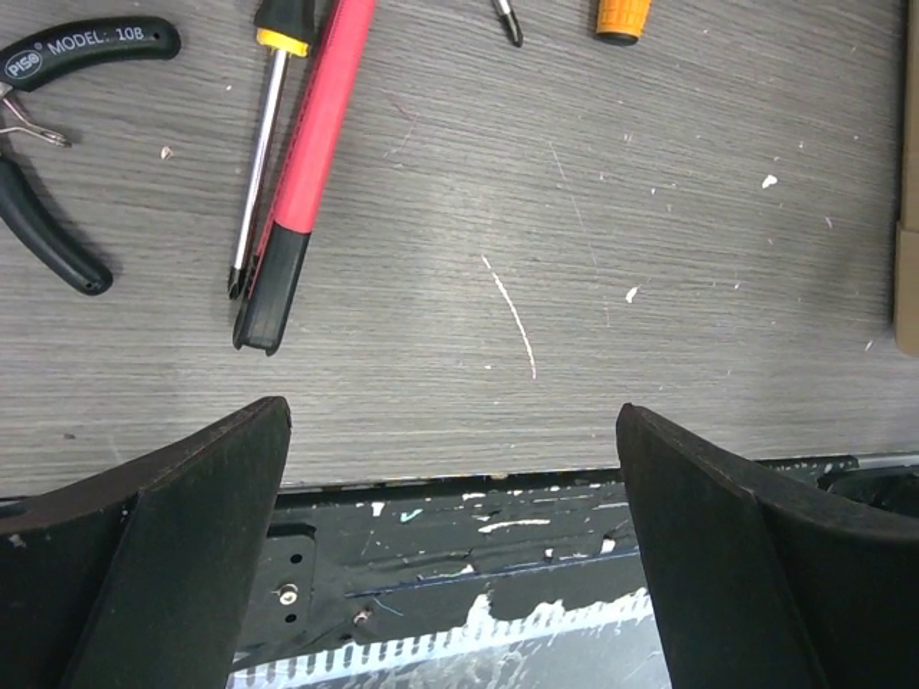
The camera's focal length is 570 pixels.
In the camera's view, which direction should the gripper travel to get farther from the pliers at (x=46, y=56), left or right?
right
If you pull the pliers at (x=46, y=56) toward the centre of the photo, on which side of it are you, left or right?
right
